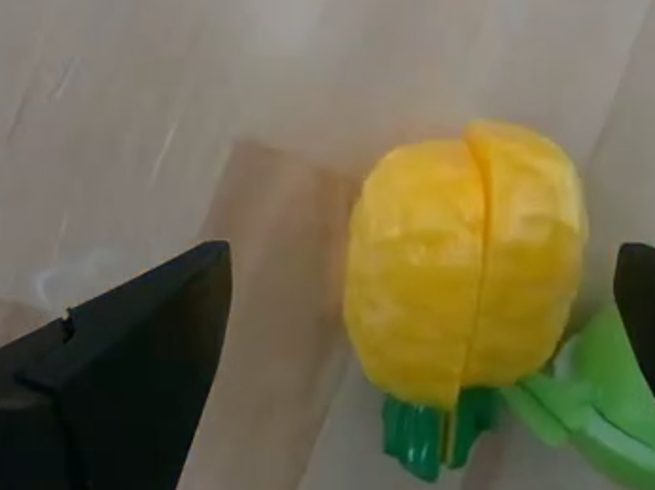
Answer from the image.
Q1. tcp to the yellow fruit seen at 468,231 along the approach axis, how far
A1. 0.5 inches

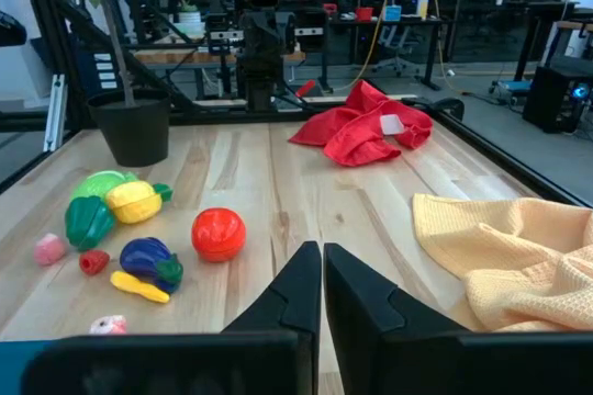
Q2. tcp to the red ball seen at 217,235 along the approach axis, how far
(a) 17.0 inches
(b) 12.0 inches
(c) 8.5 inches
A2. c

